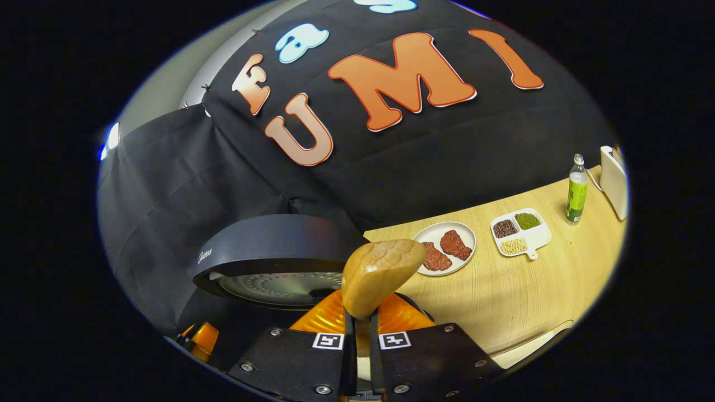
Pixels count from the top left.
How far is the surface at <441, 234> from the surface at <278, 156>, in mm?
About 785 mm, straight-line.
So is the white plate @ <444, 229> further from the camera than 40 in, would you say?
No.
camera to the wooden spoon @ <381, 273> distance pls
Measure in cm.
That's 7.7 cm.
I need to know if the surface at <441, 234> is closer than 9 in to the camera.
No.
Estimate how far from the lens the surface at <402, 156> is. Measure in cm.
Estimated at 57.1 cm.
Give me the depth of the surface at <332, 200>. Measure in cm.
Somewhere near 86.5 cm.
